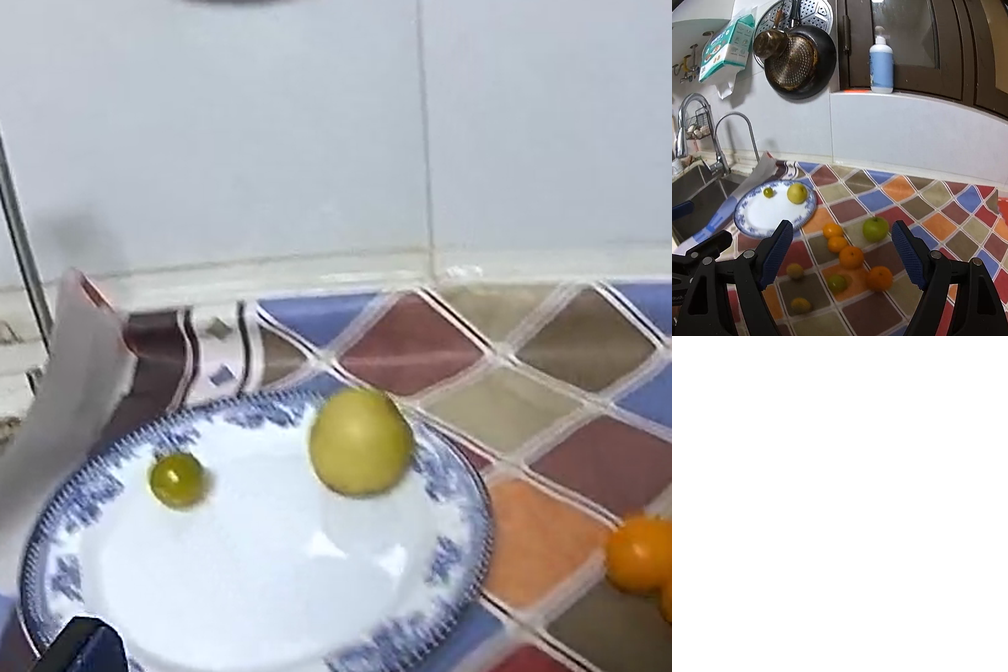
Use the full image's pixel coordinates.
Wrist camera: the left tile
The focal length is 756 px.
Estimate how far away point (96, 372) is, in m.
0.427
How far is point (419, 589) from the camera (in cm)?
30.3
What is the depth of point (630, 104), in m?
0.413
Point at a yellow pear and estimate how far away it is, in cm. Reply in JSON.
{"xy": [357, 440], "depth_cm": 34.4}
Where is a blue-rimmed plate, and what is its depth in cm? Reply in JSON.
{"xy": [417, 623], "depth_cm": 28.6}
